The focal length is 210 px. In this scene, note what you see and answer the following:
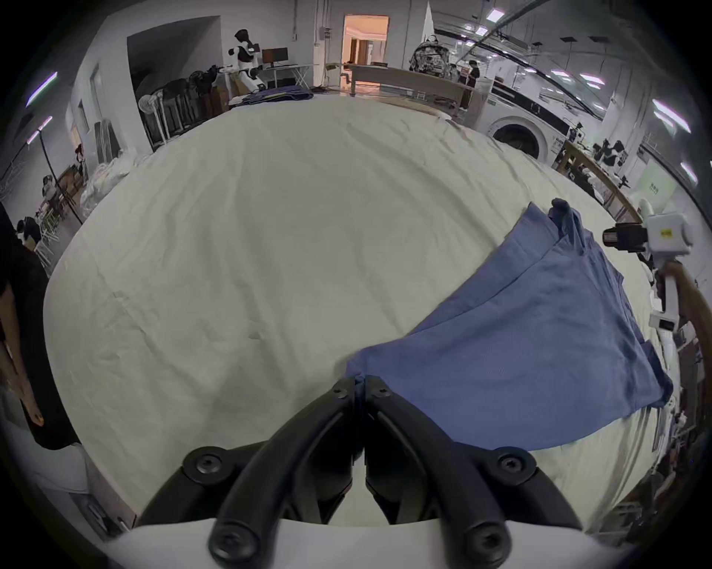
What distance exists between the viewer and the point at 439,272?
183mm

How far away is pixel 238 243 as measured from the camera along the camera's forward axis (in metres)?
0.177

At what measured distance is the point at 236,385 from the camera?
120mm

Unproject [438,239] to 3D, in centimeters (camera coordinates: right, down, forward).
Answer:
(8.5, -4.7, 20.4)

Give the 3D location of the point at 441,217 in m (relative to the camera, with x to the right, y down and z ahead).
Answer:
(0.097, -0.078, 0.223)

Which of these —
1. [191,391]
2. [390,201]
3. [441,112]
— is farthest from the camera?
[441,112]

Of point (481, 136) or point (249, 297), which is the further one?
point (481, 136)

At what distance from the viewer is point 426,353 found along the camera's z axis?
148mm

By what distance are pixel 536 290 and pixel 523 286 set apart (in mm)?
24

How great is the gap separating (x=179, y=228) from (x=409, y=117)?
64.0 centimetres

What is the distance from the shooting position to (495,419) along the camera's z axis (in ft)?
0.427

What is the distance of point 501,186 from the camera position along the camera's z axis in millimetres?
302

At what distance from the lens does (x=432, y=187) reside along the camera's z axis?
0.254 metres

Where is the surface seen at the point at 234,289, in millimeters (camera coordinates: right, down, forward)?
(-99, 4, 155)

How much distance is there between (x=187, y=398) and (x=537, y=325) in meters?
0.330

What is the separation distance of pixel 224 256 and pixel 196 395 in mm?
122

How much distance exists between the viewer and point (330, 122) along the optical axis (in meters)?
0.367

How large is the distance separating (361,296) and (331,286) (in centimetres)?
2.5

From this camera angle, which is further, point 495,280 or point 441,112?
point 441,112

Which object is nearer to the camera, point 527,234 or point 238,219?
point 238,219

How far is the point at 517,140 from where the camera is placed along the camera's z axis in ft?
2.813

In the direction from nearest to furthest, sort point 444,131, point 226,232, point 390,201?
1. point 226,232
2. point 390,201
3. point 444,131

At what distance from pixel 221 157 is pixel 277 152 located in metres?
0.106
